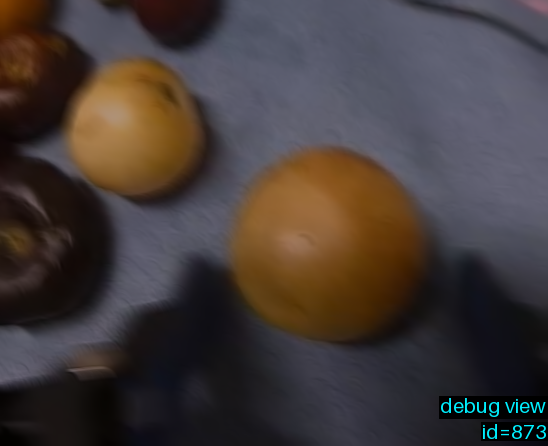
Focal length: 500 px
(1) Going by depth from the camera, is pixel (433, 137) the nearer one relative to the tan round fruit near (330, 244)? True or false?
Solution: False
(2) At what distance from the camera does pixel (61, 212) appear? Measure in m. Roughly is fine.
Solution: ~0.12m
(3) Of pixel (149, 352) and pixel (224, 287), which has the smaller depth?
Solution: Pixel (149, 352)
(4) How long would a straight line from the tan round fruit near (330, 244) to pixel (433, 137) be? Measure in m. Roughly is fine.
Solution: ~0.05m
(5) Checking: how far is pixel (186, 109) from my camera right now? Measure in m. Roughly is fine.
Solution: ~0.12m
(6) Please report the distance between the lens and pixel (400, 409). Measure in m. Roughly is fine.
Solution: ~0.11m
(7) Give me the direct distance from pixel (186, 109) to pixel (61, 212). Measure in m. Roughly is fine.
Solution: ~0.04m
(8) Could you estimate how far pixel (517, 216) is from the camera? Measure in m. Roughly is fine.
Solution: ~0.12m
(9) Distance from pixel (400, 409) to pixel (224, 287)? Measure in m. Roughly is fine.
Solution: ~0.05m
